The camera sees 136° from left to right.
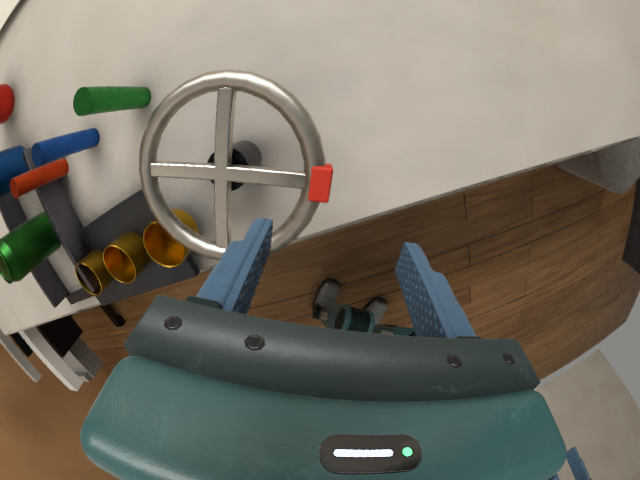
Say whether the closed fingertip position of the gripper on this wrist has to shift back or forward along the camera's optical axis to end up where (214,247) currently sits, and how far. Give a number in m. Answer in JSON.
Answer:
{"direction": "forward", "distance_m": 0.062}

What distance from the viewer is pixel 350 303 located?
128.5 cm

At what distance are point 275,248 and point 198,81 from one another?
140 mm

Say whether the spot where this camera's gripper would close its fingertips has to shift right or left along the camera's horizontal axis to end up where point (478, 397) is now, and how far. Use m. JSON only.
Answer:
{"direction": "right", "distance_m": 0.029}

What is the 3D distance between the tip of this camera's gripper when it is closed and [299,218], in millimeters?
57

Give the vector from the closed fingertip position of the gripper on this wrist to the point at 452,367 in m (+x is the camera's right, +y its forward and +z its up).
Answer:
(0.024, -0.095, -0.029)

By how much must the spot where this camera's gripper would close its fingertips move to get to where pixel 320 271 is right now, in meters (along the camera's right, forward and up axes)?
(-0.007, 1.048, -0.137)

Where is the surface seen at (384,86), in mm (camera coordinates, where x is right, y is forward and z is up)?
(59, 215, 140)

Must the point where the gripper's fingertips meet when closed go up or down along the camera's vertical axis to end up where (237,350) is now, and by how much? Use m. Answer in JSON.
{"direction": "down", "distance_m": 0.021}

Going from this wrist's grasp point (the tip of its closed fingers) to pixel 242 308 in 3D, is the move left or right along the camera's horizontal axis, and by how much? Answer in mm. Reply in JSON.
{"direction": "left", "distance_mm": 38}

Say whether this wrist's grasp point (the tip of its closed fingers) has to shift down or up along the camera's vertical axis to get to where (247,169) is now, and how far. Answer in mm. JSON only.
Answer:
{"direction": "up", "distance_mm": 54}

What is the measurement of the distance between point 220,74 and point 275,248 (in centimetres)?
13.8

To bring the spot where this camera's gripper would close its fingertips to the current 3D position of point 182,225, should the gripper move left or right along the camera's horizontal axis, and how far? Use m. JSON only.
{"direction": "left", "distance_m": 0.128}

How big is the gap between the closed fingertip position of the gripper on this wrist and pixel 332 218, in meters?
0.12

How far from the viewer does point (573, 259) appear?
1.19 m

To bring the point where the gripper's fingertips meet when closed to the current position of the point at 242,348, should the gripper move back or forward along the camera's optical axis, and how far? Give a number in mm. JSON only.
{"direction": "back", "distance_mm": 98}

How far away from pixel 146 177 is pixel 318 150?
0.14 m

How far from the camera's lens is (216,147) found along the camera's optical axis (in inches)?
6.98

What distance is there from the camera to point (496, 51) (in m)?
0.19

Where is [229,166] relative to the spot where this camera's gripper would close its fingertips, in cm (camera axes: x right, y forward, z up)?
(-7.6, 3.3, 5.7)
